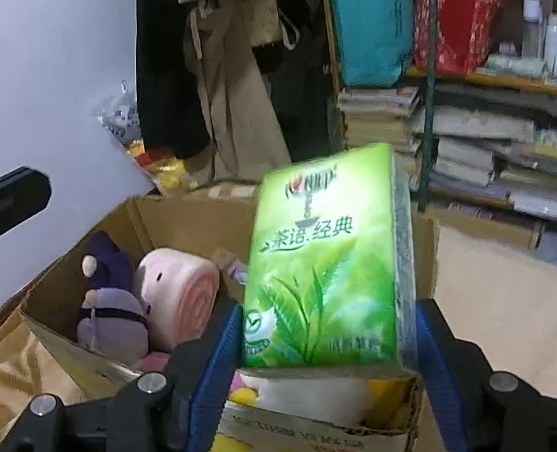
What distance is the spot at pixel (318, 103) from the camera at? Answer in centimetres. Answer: ~104.3 centimetres.
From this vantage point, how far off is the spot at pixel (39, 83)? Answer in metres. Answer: ~0.884 metres.
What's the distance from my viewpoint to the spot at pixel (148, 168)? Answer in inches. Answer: ~42.7 inches.
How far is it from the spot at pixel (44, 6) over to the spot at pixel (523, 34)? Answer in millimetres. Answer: ~1244 millimetres.
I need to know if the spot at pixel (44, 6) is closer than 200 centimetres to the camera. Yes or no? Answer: Yes.
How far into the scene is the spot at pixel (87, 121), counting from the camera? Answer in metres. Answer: ~1.033 metres.
